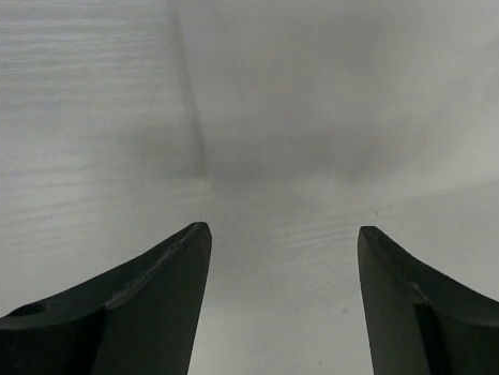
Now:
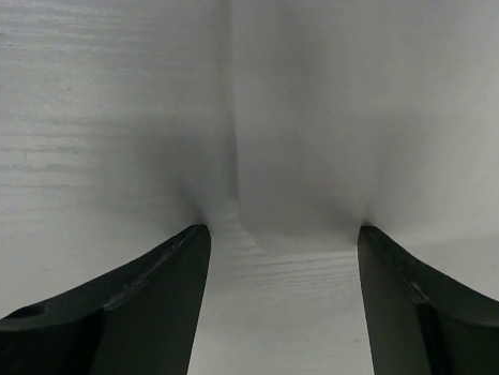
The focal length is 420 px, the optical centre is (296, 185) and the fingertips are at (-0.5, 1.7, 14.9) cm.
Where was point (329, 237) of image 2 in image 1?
[300, 208]
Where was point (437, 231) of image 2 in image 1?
[392, 193]
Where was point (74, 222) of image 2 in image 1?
[78, 215]
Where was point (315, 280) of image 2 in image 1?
[297, 251]
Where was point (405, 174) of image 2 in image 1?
[350, 143]
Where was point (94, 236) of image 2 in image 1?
[96, 226]
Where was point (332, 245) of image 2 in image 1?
[304, 216]
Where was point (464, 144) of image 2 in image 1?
[395, 112]
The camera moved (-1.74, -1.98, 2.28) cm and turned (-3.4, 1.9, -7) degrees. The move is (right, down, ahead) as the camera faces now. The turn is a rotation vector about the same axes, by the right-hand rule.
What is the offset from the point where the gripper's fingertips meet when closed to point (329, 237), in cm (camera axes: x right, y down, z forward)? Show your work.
Match in image 1: (300, 208)
Lens distortion: small
Corrected for the turn = (300, 208) rotated by (3.4, -1.9, 7) degrees = (285, 183)
Disparity in y = 183 - 237 = -54 px
Pixels from centre = 183 - 185 = -2 px
Depth = (focal length * move down - pixels from centre * move ahead) / disparity = (420 * (-1.98) - (-2) * 2.28) / (-54) = (-831.6 - (-4.56)) / (-54) = -827.04 / (-54) = 15.3 cm
Right of the camera = (x - centre x) * depth / focal length = (329 - 296) * 15.3 / 420 = 1.2 cm
Down from the camera = (y - centre y) * depth / focal length = (237 - 185) * 15.3 / 420 = 1.9 cm
From the fingertips = (right, down, depth) - fingertips = (1.2, 1.9, 15.3) - (-0.5, 1.7, 14.9) = (1.7, 0.2, 0.4) cm
Between the fingers? yes
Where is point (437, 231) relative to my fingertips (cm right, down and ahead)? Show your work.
Match in image 1: (392, 193)
Lens distortion: small
Corrected for the turn = (392, 193) rotated by (3.4, -1.9, 7) degrees = (377, 179)
Disparity in x = 377 - 437 = -60 px
Pixels from centre = 377 - 296 = 81 px
Depth = (focal length * move right - pixels from centre * move ahead) / disparity = (420 * (-1.74) - 81 * 2.28) / (-60) = (-730.8 - 184.68) / (-60) = -915.48 / (-60) = 15.3 cm
Right of the camera = (x - centre x) * depth / focal length = (437 - 296) * 15.3 / 420 = 5.1 cm
Down from the camera = (y - centre y) * depth / focal length = (231 - 185) * 15.3 / 420 = 1.7 cm
From the fingertips = (right, down, depth) - fingertips = (5.1, 1.7, 15.3) - (-0.5, 1.7, 14.9) = (5.6, 0.0, 0.4) cm
Between the fingers? no
